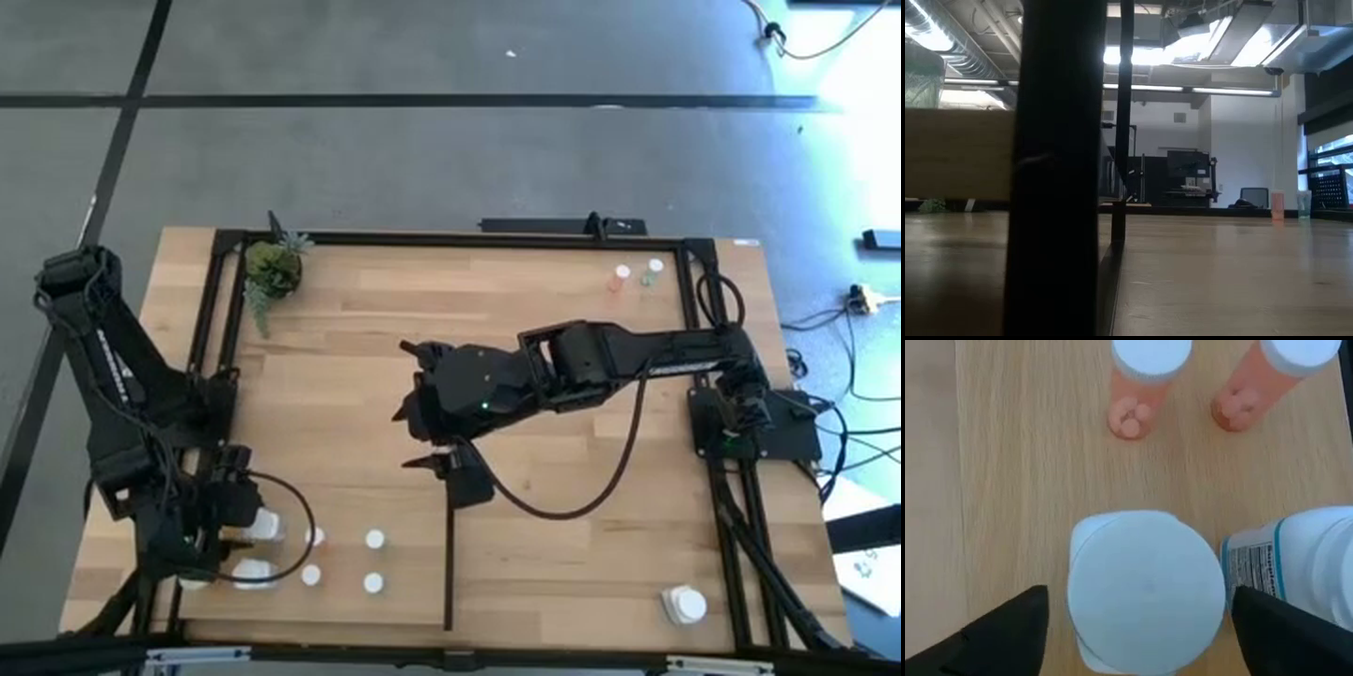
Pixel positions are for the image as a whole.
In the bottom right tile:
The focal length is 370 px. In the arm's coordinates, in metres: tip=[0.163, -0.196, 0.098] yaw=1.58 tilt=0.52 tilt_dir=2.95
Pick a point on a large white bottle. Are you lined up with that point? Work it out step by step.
Large white bottle: at (1146, 592)
Spot straight below the gripper: (1140, 608)
Error right in the image ≈ -0.003 m
Error up in the image ≈ 0.004 m
Image right, in the arm's axes = (cos(yaw), sin(yaw)) = (cos(1.58), sin(1.58)) = (-0.009, 1.000)
Image up, in the arm's axes = (-sin(yaw), cos(yaw)) = (-1.000, -0.009)
Move = error right * image right + error up * image up = -0.003 * (-0.009, 1.000) + 0.004 * (-1.000, -0.009) = (-0.004, -0.003) m
Target = tip + move = (0.163, -0.196) + (-0.004, -0.003) = (0.159, -0.199) m
Distance to move = sqrt((-0.004)^2 + (-0.003)^2) = 0.005 m
Lined up (within 0.02 m)? 0.005 < 0.02, so yes
